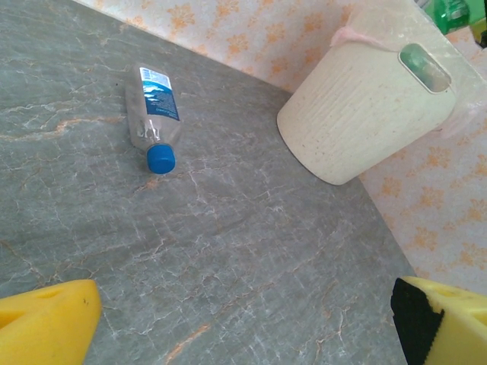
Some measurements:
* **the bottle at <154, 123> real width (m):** 0.059
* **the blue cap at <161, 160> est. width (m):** 0.031
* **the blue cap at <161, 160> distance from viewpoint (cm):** 32.7
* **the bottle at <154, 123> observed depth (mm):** 337
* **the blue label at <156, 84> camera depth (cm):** 37.3
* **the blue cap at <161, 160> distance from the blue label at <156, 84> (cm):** 11.1
